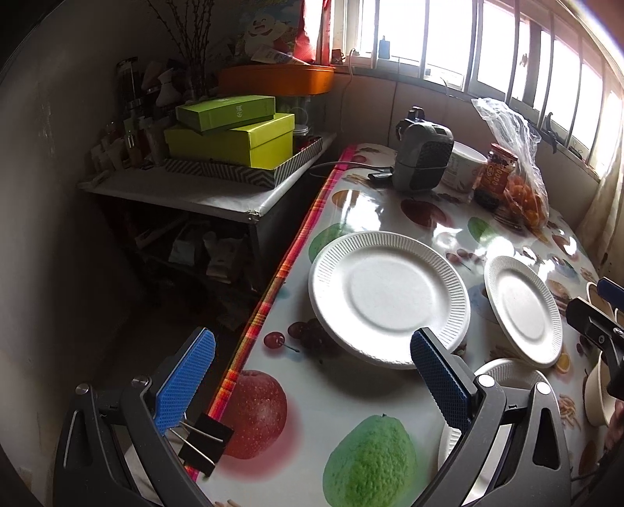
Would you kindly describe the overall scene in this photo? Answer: A robot gripper with blue pads is open over a table by a barred window, with white plates and several other items on a printed tablecloth. To the left, a smaller table against the wall holds green boxes, an orange container and assorted clutter. Bright daylight comes through the window, while the left side of the room is dim.
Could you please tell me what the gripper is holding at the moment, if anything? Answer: Nothing, its jaws are empty.
i need the depth for pixel <358, 93>
[cm] Answer: roughly 55.9 cm
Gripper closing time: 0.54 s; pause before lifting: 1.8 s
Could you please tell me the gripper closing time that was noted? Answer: The gripper closing time was noted as 0.54 s.
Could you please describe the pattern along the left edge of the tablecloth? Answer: The left edge has a mostly red plaid border with yellow lines.
